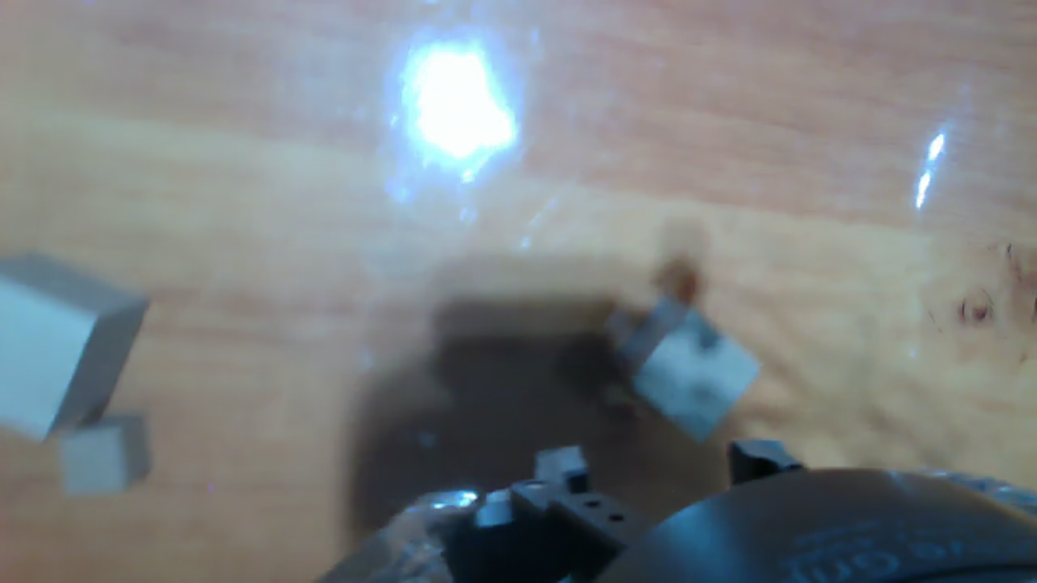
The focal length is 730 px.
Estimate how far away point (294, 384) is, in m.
0.40
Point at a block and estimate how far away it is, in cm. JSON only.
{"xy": [70, 316], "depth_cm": 32.5}
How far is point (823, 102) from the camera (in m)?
0.41
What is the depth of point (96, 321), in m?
0.33
